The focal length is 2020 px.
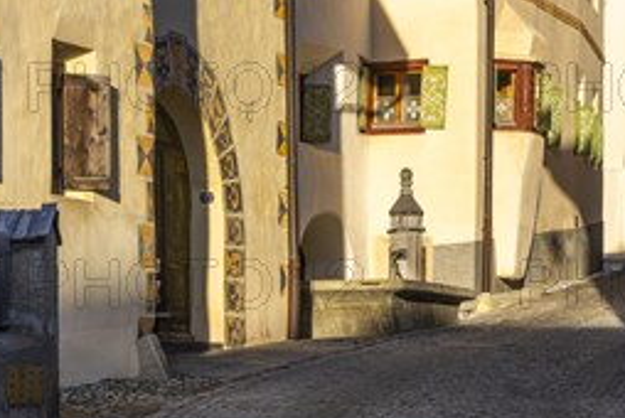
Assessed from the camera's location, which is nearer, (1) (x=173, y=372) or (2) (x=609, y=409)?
(2) (x=609, y=409)

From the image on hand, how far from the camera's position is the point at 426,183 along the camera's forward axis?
30.0 m

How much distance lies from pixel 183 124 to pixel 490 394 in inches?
233

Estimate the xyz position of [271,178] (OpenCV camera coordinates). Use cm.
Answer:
(-46, -34, 2260)

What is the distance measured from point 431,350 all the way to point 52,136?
613cm

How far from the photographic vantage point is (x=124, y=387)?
16.4 m

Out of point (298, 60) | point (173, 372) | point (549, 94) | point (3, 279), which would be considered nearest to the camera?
point (3, 279)

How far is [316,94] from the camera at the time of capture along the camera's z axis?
2735 cm

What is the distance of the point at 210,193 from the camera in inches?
832

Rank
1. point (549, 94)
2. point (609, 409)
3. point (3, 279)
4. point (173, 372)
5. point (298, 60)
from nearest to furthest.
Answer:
1. point (3, 279)
2. point (609, 409)
3. point (173, 372)
4. point (298, 60)
5. point (549, 94)

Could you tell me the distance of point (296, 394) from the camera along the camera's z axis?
52.2 feet

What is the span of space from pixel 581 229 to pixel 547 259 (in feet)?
7.88

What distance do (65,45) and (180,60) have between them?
342 cm

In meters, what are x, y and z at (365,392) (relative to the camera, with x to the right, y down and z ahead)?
(0.42, 1.47, 16.20)

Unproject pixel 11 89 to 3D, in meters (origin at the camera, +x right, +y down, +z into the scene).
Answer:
(-2.29, -0.91, 15.29)

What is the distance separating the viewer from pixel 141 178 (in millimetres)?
17798

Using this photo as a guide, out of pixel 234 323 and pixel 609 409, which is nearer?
pixel 609 409

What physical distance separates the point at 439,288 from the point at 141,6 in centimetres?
1017

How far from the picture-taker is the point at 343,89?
2868 cm

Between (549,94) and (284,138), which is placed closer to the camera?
(284,138)

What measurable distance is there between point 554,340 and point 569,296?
8383mm

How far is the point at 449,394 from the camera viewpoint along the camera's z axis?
1617 cm

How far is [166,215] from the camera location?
21324 millimetres
